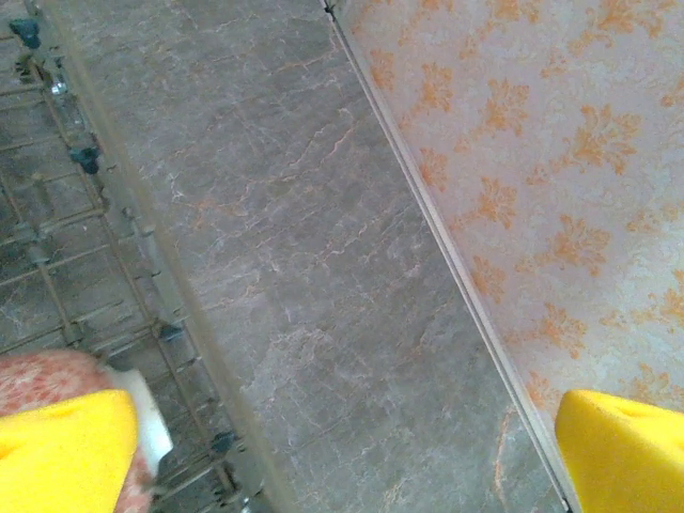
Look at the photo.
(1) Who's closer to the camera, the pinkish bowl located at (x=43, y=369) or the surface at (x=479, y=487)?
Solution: The pinkish bowl located at (x=43, y=369).
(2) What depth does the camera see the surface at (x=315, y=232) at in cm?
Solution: 38.5 centimetres.
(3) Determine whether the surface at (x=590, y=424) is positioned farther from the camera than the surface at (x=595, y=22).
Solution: No.
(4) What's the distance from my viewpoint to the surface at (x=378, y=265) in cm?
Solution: 39.9 centimetres.
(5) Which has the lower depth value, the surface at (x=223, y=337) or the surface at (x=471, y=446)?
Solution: The surface at (x=223, y=337).
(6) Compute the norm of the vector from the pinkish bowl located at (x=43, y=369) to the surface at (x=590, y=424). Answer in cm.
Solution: 21.1 centimetres.
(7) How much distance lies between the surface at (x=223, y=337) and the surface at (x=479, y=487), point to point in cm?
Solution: 26.2 centimetres.
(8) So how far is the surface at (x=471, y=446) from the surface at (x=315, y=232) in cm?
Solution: 24.2 centimetres.
